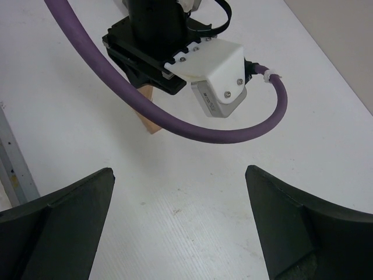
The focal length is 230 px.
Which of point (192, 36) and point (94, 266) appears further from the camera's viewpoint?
point (94, 266)

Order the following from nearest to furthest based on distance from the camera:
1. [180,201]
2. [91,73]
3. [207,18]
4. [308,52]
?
[180,201], [91,73], [207,18], [308,52]

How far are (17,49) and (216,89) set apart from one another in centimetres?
36.9

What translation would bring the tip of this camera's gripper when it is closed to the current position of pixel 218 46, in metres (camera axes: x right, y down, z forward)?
(0.033, -0.106, 0.060)

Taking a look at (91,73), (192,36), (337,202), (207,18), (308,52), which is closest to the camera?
(192,36)

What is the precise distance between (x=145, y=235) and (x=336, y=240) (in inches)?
12.14

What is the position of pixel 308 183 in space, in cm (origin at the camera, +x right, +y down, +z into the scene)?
(23.0, 7.9, 43.5)

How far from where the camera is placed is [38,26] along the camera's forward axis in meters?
0.40

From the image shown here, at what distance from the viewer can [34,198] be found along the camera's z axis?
0.31 meters

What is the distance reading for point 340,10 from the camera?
0.52m

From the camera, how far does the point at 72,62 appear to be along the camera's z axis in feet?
1.28

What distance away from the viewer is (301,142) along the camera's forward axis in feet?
1.53

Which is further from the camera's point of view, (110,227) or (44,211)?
(110,227)

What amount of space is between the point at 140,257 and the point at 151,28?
0.942 feet

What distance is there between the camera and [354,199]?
0.45 metres

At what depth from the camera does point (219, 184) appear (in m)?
0.39

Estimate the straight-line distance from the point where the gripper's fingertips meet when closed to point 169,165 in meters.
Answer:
0.23

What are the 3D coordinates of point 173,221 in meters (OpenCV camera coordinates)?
(-0.021, 0.121, 0.346)

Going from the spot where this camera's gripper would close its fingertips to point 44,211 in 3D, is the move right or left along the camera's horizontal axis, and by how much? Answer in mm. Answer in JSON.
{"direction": "left", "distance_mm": 45}

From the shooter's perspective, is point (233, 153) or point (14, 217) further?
point (233, 153)

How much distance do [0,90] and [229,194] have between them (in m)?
0.39

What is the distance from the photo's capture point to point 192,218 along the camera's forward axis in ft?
1.17

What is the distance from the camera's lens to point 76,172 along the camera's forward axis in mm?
334

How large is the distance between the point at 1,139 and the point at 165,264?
0.955 feet

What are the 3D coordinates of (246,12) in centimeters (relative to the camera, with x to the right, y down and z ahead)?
(14.5, -31.7, 56.1)

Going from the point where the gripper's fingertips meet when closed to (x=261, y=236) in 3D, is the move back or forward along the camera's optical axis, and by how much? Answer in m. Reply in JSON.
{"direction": "back", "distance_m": 0.029}

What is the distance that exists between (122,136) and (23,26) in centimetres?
25.9
